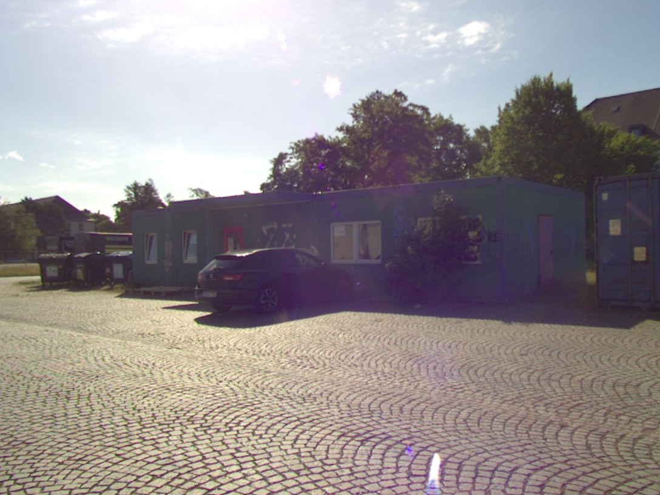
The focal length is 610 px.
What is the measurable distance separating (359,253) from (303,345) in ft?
24.1

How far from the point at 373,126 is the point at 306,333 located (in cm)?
3676

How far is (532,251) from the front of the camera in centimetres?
1546

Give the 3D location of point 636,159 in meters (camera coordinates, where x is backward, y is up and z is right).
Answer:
(-48.71, 6.91, 24.86)

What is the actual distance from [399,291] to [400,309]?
139cm

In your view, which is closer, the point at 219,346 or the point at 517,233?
the point at 219,346

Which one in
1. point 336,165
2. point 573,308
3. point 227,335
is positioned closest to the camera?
point 227,335

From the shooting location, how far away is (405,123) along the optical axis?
4364 cm

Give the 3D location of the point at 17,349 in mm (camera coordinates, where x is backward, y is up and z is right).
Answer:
(-10131, -1638, -5147)

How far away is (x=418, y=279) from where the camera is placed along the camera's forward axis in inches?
560

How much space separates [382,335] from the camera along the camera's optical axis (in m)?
10.7

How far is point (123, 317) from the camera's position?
1572 cm

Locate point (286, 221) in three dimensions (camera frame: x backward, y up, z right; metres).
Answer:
(-18.81, 0.79, -1.35)

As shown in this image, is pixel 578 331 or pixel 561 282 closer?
pixel 578 331

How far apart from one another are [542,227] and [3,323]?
14.0 m

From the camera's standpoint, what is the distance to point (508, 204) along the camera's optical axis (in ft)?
47.1

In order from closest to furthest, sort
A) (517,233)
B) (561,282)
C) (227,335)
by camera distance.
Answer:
(227,335) < (517,233) < (561,282)

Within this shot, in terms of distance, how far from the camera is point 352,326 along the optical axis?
12078 mm

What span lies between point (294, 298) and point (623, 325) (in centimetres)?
694

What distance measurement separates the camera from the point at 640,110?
70.0 metres

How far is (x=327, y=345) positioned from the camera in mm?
9866

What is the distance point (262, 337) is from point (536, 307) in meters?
6.93

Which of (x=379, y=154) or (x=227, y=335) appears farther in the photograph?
(x=379, y=154)
